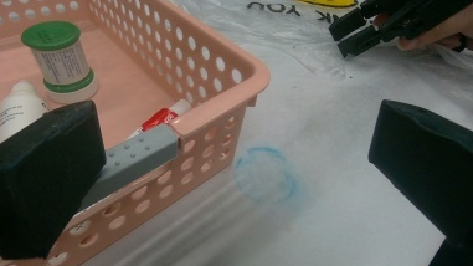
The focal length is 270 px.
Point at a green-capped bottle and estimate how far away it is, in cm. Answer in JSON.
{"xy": [58, 57], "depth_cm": 19.7}
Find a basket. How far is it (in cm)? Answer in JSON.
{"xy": [209, 46], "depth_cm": 16.9}
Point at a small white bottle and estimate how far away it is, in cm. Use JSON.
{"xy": [19, 108], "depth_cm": 17.6}
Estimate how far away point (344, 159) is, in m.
0.213
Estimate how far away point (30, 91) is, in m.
0.200
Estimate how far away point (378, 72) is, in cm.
30.1
